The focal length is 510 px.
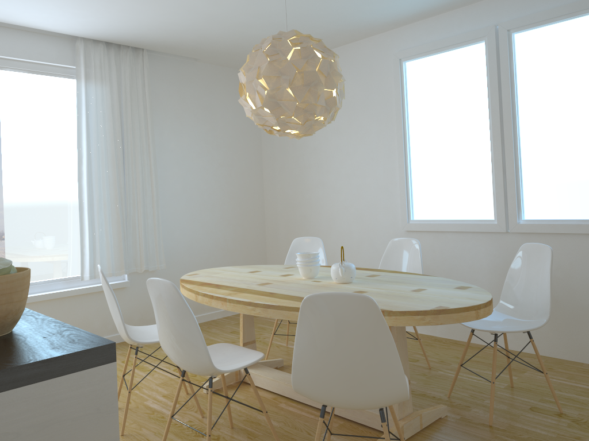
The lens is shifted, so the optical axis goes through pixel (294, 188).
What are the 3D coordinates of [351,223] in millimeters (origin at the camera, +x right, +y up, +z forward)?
(552, -338, 4962)

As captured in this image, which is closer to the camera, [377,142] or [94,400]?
[94,400]

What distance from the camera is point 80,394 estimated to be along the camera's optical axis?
1.00 m

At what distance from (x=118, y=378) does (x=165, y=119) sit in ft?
8.09

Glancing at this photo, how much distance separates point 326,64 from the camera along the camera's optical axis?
2.82 metres

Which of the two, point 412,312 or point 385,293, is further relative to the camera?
point 385,293

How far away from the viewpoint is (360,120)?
4850mm

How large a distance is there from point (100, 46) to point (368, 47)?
2.43 metres

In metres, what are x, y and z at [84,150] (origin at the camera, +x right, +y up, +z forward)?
(-1.81, 0.33, 4.40)

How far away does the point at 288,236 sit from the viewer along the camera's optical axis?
18.4 ft

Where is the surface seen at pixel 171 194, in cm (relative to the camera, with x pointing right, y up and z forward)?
(-122, -6, 504)

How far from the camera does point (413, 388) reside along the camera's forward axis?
3.20 metres

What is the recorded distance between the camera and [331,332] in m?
1.78

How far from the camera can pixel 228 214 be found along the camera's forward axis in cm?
551

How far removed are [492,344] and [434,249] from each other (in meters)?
0.86

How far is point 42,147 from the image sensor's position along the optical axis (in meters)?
4.30

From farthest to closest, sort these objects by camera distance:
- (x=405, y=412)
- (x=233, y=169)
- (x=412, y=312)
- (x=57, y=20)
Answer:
(x=233, y=169)
(x=57, y=20)
(x=405, y=412)
(x=412, y=312)

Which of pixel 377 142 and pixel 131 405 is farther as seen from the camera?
pixel 377 142

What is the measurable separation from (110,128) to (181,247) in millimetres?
1347

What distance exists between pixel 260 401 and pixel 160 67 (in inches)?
141

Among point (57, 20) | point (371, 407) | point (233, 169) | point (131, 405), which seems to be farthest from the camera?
point (233, 169)

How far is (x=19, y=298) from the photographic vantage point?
1160 mm

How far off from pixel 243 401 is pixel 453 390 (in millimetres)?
1297
